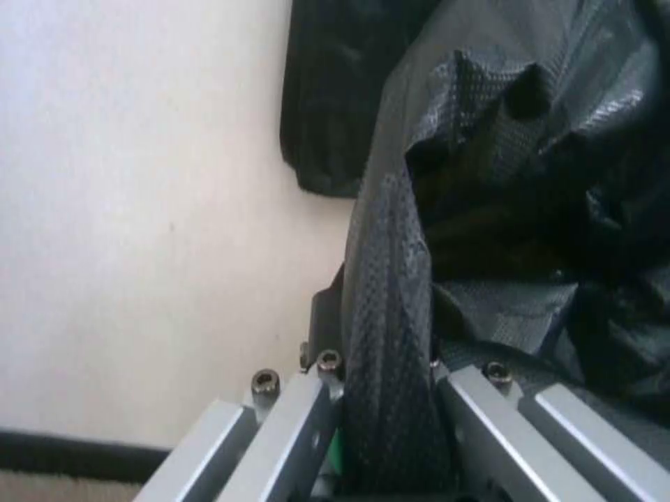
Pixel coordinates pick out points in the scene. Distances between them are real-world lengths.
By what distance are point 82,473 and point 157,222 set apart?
1.092ft

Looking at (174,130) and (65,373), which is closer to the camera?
(174,130)

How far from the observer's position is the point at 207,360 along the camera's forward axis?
1.424 ft

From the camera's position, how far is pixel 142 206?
1.160 feet

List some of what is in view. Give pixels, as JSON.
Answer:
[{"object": "trash bag", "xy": [489, 175]}]

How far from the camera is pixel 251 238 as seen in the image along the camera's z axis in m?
0.378

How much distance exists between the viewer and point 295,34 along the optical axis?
29.0cm

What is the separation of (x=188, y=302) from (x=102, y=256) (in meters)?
0.096

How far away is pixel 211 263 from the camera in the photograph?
38.5 centimetres

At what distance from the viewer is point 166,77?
0.307 m

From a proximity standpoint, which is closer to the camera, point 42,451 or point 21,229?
point 21,229

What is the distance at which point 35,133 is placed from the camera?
1.024 ft

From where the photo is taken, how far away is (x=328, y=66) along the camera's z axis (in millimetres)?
296

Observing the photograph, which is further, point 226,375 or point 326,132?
point 226,375

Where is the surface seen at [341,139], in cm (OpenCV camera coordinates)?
(0.7, -8.2, 32.0)

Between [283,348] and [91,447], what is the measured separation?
294 millimetres

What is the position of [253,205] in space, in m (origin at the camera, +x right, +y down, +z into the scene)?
(-0.086, -0.041, 0.364)

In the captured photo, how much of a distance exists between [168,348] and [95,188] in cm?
16.3
